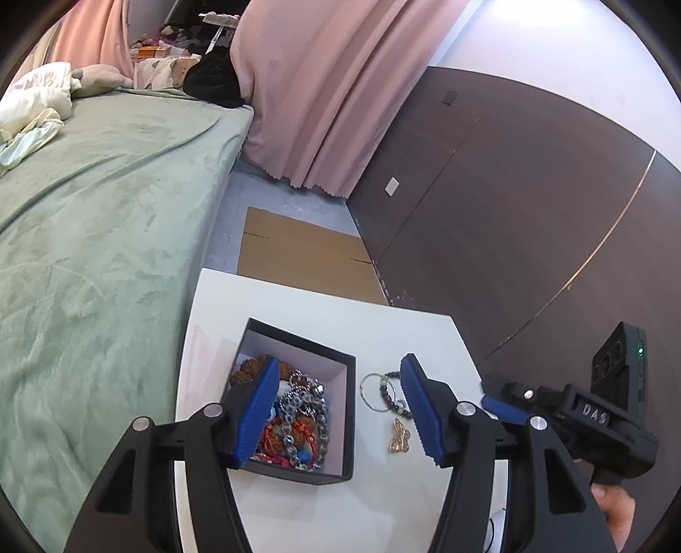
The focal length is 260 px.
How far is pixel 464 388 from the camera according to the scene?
369 millimetres

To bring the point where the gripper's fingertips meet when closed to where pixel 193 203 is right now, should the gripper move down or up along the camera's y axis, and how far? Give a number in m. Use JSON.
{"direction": "up", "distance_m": 0.188}

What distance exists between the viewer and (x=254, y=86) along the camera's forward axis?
3.365 ft

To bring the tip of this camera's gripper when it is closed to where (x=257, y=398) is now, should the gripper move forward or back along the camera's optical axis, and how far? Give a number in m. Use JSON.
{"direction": "back", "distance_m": 0.045}

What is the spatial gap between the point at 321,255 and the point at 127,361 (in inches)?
44.15

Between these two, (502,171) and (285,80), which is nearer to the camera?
(502,171)

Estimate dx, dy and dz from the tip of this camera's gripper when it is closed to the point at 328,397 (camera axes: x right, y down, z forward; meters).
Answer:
(-0.011, 0.072, 0.117)

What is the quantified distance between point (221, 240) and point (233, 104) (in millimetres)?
715

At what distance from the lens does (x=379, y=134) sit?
1.437 meters

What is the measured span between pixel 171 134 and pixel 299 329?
687 mm

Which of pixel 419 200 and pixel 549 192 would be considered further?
pixel 419 200

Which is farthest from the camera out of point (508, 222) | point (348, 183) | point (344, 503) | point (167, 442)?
point (348, 183)

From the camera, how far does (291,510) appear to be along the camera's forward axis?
0.530 feet

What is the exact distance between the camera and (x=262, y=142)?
4.520ft

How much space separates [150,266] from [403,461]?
37.8cm

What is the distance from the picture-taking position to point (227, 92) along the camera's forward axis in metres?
0.924

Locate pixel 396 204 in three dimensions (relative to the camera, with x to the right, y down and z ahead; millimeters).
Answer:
(298, -459, 1305)

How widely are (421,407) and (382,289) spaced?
122.3 centimetres

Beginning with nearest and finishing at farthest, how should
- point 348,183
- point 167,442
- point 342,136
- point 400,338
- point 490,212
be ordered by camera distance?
point 167,442, point 400,338, point 490,212, point 342,136, point 348,183

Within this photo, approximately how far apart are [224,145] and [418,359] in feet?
2.396

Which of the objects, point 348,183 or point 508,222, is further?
point 348,183

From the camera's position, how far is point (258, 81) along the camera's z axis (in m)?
1.002

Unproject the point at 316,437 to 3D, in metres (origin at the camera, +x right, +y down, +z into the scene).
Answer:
(-0.021, 0.127, 0.203)

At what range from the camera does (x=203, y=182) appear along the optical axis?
448mm

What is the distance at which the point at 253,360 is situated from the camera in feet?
0.741

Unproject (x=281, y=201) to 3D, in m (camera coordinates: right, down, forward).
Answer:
(-0.350, -0.533, 1.467)

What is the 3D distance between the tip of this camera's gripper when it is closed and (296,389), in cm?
12.0
